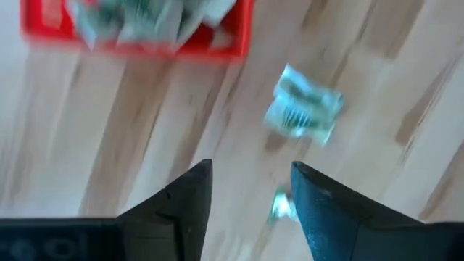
In the image from the wrist camera, what shift lines the gripper up on the red basket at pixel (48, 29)? Use a full sentence.
The planar move that aligns the end effector with the red basket is 13.8 centimetres left and 6.8 centimetres up.
Where along the depth axis is the red basket, counting from the camera? Use a full sentence.
Looking through the camera, the red basket is about 16.1 centimetres away.
